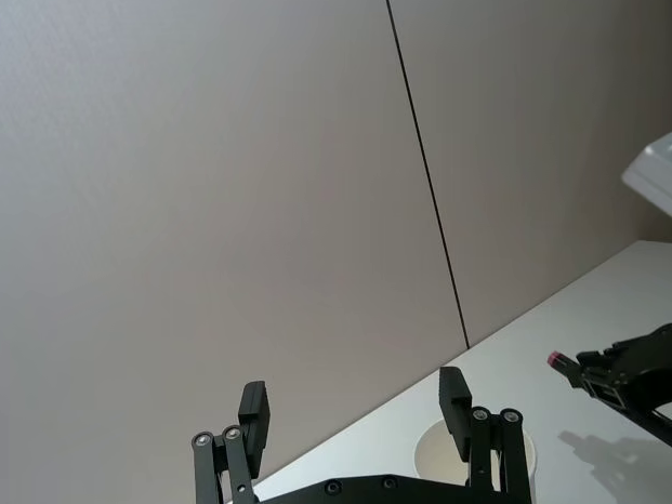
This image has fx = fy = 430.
From this vantage point, how far off is the surface at (532, 308)?
Answer: 26.3 in
Is the gap between the camera and the surface at (486, 277) smaller than 20 in?
Answer: no
which one closer to camera, the surface at (222, 368) or the surface at (86, 318)?
Answer: the surface at (86, 318)
